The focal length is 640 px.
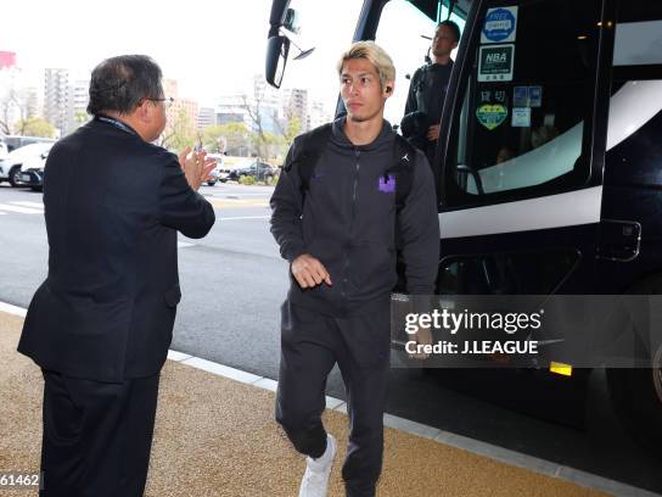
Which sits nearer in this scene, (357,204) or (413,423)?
(357,204)

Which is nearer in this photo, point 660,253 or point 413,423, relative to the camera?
point 660,253

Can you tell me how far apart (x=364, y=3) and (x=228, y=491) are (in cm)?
337

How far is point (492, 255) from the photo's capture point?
357 centimetres

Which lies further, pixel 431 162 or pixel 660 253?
pixel 431 162

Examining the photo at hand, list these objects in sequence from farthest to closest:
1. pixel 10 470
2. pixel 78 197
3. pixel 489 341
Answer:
pixel 489 341
pixel 10 470
pixel 78 197

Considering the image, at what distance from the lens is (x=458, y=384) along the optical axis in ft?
12.3

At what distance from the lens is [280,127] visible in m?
47.6

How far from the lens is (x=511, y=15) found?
11.5ft

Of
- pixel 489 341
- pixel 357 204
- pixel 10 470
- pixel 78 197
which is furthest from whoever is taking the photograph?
pixel 489 341

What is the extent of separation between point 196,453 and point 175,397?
0.78 metres

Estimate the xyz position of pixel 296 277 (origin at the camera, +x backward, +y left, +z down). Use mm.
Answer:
(-2366, 128, 105)

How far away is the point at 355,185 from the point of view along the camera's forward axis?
242 centimetres

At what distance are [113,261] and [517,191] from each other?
2.32 metres

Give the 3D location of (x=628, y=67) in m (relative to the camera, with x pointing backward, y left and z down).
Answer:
(-3.17, -1.46, -0.89)

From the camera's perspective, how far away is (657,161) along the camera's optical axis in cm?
307

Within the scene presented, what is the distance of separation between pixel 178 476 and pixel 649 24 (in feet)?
10.2

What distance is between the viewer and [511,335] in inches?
139

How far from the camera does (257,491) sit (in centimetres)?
286

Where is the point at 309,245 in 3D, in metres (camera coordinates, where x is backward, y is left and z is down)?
(-2.54, 0.08, -0.01)

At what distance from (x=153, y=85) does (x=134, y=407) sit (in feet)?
3.44

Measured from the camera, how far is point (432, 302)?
3806mm

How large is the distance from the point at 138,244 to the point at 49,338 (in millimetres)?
410
